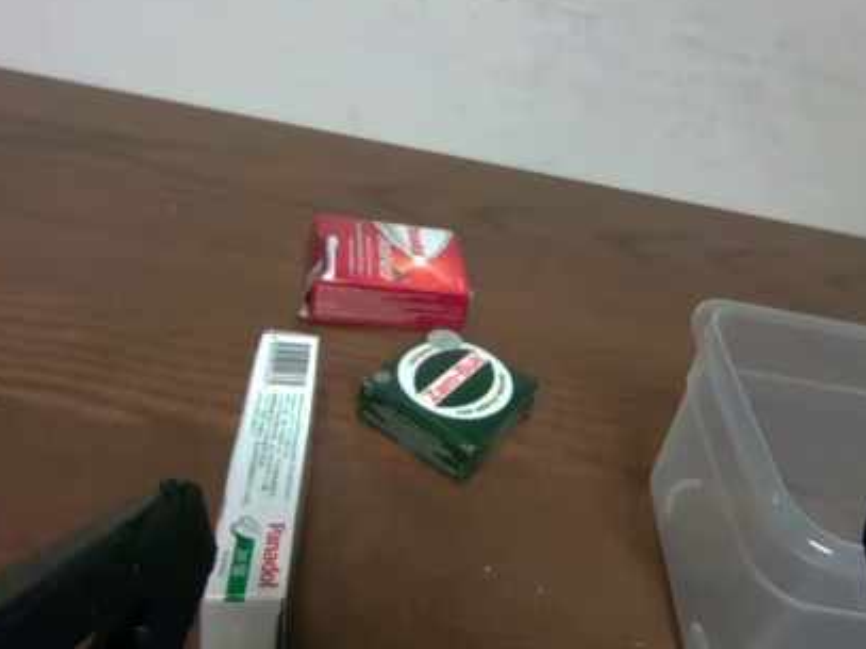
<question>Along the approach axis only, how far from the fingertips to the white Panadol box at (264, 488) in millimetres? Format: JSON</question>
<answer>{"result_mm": 100}</answer>
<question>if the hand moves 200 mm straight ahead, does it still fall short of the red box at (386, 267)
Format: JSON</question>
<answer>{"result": true}</answer>
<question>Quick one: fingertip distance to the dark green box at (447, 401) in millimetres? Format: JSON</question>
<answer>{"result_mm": 228}</answer>
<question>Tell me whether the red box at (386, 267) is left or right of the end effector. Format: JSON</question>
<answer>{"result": "left"}</answer>
